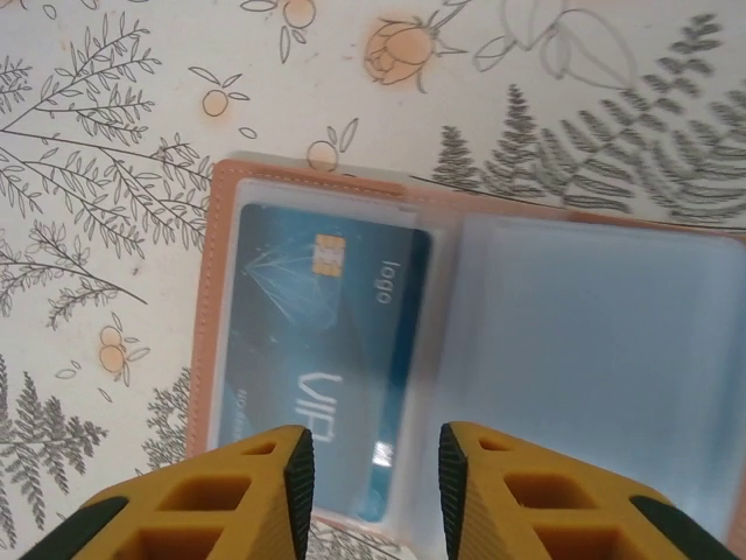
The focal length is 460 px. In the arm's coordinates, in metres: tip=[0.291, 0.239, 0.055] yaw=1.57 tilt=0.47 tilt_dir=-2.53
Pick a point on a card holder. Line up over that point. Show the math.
Card holder: pixel (219, 292)
Spot straight below the gripper: (409, 395)
Error right in the picture ≈ -0.061 m
Error up in the picture ≈ 0.027 m
Picture right, in the arm's axes = (cos(yaw), sin(yaw)) = (cos(1.57), sin(1.57)) = (0.001, 1.000)
Picture up, in the arm's axes = (-sin(yaw), cos(yaw)) = (-1.000, 0.001)
Move = error right · picture right + error up · picture up = -0.061 · (0.001, 1.000) + 0.027 · (-1.000, 0.001) = (-0.027, -0.061) m
Target = tip + move = (0.291, 0.239) + (-0.027, -0.061) = (0.264, 0.178) m
Distance to move = √((-0.027)² + (-0.061)²) = 0.067 m
Lined up before the move (within 0.02 m)? 0.067 ≥ 0.02, so no
